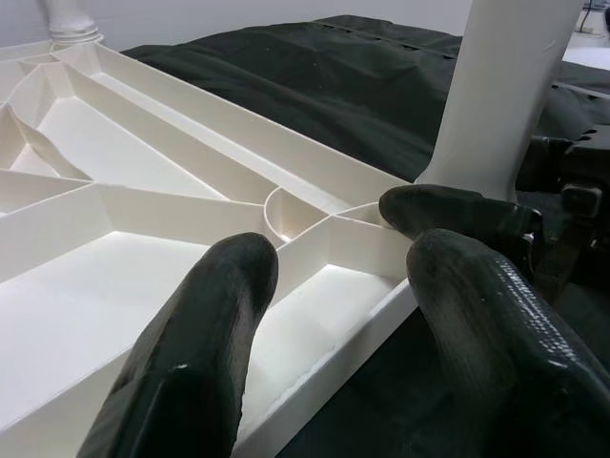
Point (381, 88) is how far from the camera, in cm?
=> 36.4 cm
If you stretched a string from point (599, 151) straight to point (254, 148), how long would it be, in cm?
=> 18.8 cm
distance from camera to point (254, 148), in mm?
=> 258 mm
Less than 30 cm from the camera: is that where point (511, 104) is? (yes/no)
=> yes
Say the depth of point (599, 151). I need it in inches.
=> 5.5 in
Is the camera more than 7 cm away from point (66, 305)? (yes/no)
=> yes
